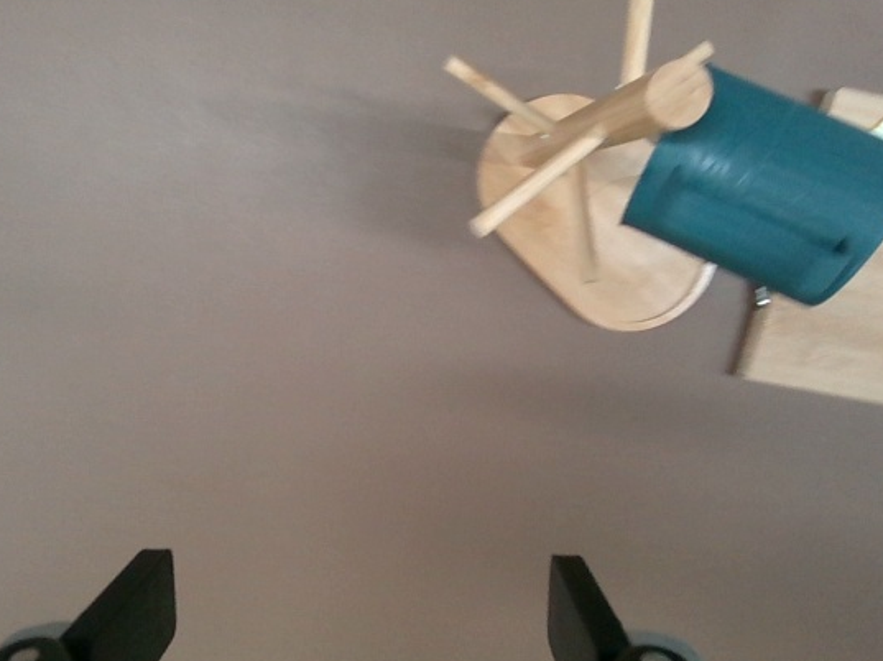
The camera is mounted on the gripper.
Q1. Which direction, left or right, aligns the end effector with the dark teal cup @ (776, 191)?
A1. Right, that's it.

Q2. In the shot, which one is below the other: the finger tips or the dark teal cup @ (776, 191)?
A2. In the shot, the finger tips are below the dark teal cup @ (776, 191).

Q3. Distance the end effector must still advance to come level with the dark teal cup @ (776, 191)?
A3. About 10.9 centimetres, forward only.

